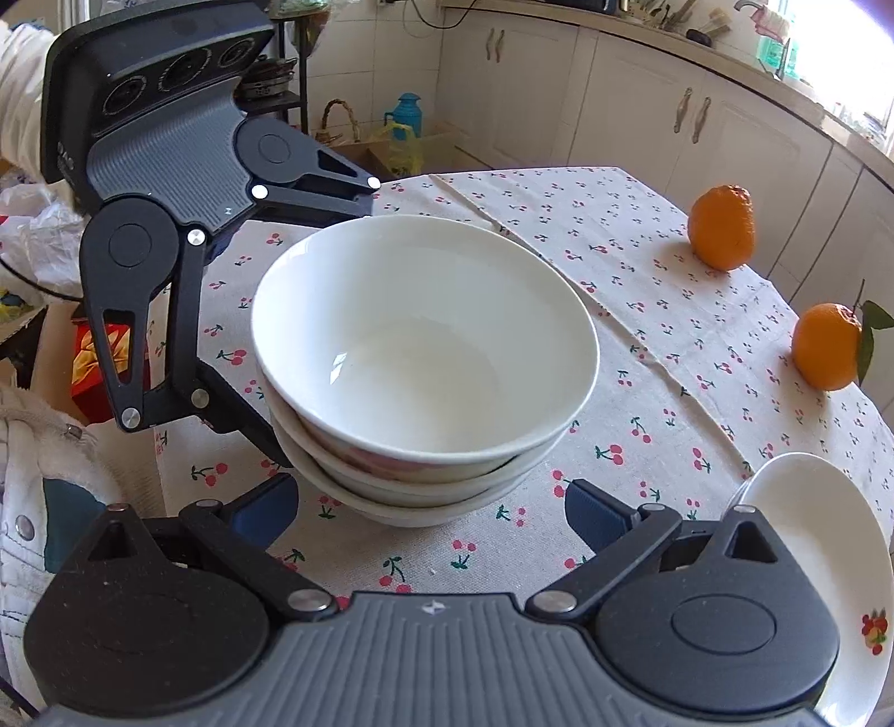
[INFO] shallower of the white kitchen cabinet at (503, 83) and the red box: the red box
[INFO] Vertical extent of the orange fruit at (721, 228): 8.5 centimeters
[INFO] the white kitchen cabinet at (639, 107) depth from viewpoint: 87.2 centimeters
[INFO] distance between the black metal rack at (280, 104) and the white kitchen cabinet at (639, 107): 112.0 centimeters
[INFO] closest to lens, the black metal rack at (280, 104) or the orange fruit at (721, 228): the orange fruit
